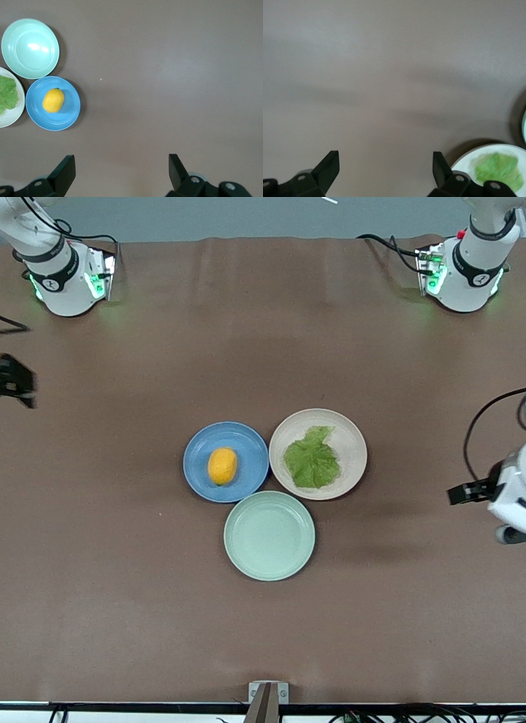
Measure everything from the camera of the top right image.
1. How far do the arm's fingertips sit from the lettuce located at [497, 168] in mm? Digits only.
340
